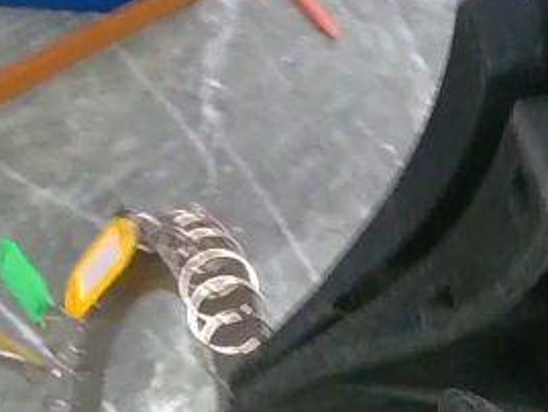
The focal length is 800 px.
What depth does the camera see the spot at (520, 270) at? From the lens, the spot at (520, 270) is about 5.1 inches away.
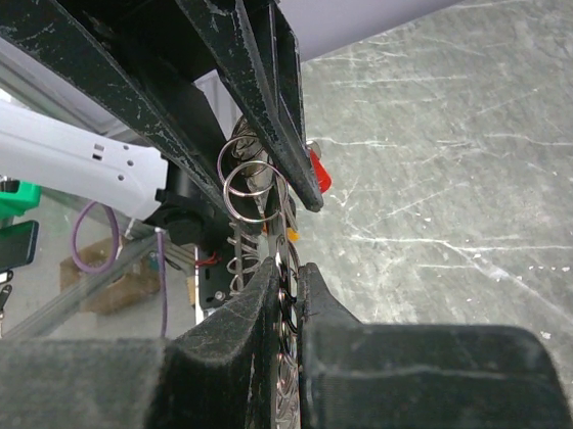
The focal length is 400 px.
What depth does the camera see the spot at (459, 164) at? From the lens, the spot at (459, 164) is about 18.4 inches away.
